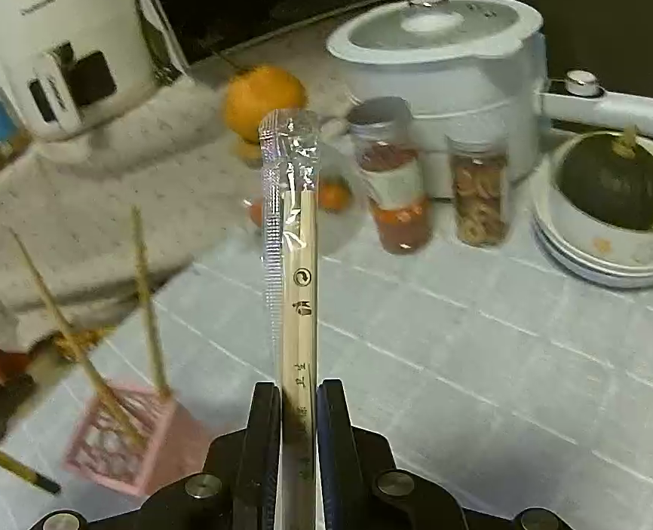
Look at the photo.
Estimate the camera's range to point x=585, y=49. Give it in centimeters. Number only. 64.2
I'd like the distance from the camera to point x=494, y=154. Give it in centimeters. Number only. 37.8
Please compute the straight-line distance between point x=362, y=93 and point x=227, y=299. Give it in centimeters. Number only. 25.8
